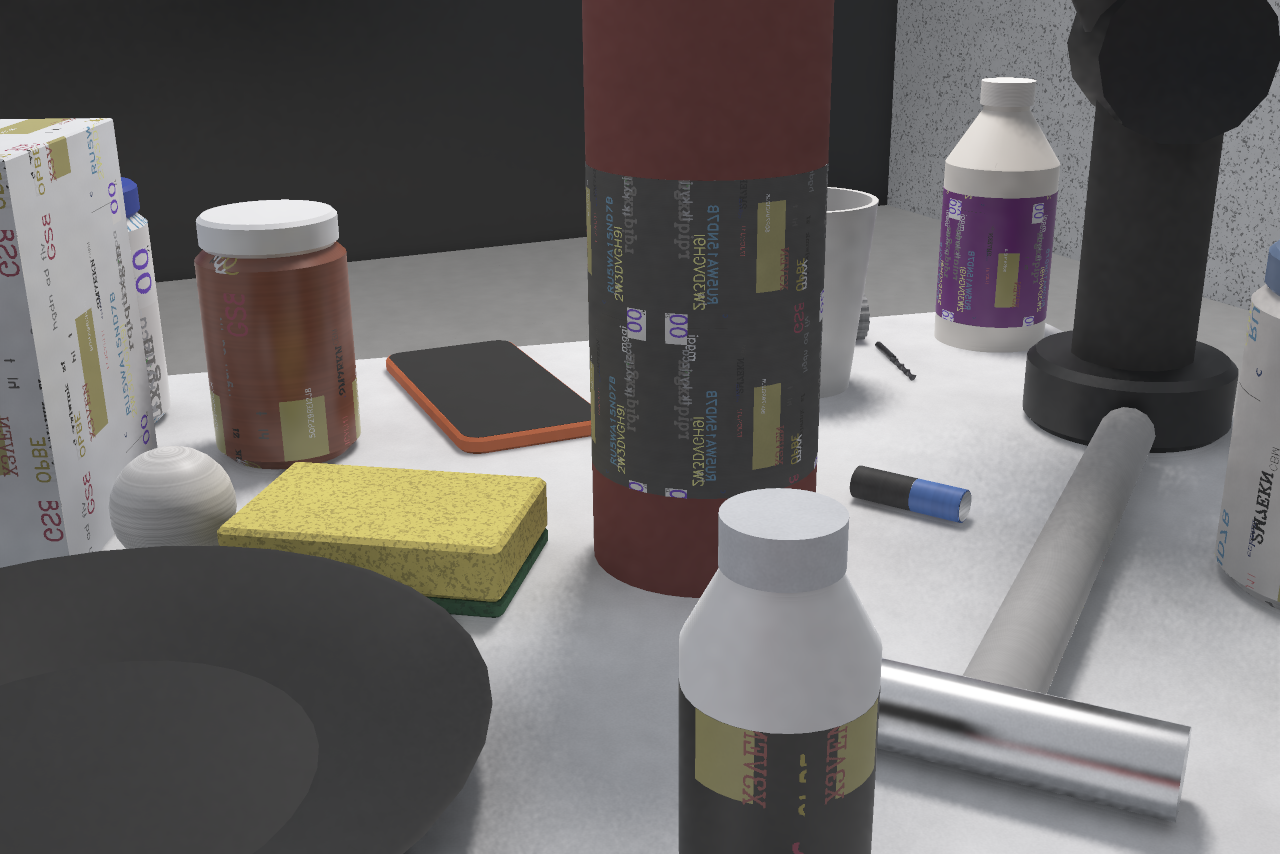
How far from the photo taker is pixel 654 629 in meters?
0.493

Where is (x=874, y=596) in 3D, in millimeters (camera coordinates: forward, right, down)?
(515, 87, 63)

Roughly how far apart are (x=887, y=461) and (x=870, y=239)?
0.132 metres

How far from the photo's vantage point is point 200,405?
728 millimetres

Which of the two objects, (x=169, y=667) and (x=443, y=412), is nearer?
(x=169, y=667)

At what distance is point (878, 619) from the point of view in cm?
49.8

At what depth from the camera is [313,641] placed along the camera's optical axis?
0.465 m

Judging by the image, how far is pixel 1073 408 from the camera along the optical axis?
656 mm

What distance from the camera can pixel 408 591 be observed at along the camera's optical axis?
1.550 ft

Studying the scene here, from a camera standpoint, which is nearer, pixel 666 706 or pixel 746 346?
pixel 666 706

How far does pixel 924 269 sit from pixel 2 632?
3.757 metres

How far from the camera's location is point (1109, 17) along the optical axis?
23.46 inches

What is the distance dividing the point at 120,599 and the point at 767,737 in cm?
27.5

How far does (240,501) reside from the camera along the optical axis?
0.606 m

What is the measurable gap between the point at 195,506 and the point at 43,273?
10.1cm

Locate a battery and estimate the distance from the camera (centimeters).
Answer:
(911, 493), 58.1 centimeters

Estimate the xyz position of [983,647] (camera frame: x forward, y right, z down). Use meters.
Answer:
(0.433, 0.107, 0.069)

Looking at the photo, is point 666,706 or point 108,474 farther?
point 108,474
